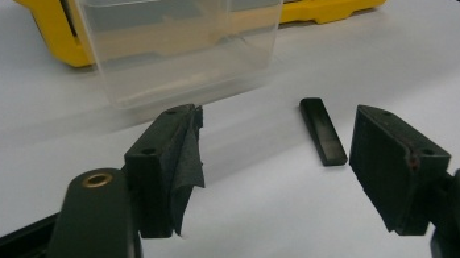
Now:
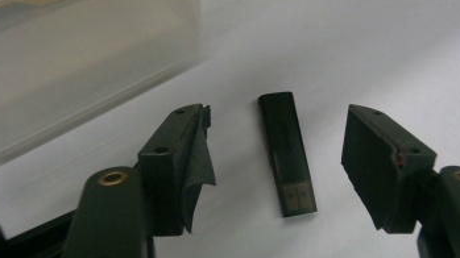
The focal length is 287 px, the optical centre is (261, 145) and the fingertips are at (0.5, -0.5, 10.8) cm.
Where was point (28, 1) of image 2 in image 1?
[158, 52]
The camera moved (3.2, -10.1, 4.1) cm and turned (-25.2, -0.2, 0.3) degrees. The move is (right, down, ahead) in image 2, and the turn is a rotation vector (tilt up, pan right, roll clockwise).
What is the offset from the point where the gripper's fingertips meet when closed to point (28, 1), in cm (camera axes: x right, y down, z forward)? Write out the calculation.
Match in image 1: (158, 52)
Lens distortion: small
With the camera's turn undone = (158, 52) rotated by (25.2, 0.2, -0.3) degrees = (127, -123)
Disparity in y = -123 − 1 = -124 px
Pixels from centre = -123 − 145 = -268 px
Depth = (focal length × move down − pixels from centre × move ahead) / disparity = (287 × (-10.1) − (-268) × 4.1) / (-124) = (-2898.7 − (-1098.8)) / (-124) = -1799.9 / (-124) = 14.5 cm
Right of the camera = (x − centre x) × depth / focal length = (28 − 261) × 14.5 / 287 = -11.8 cm
Down from the camera = (y − centre y) × depth / focal length = (1 − 145) × 14.5 / 287 = -7.3 cm
Offset = (right, down, depth) − fingertips = (-11.8, -7.3, 14.5) − (0.5, -0.5, 10.8) = (-12.3, -6.8, 3.7) cm
Between the fingers? no
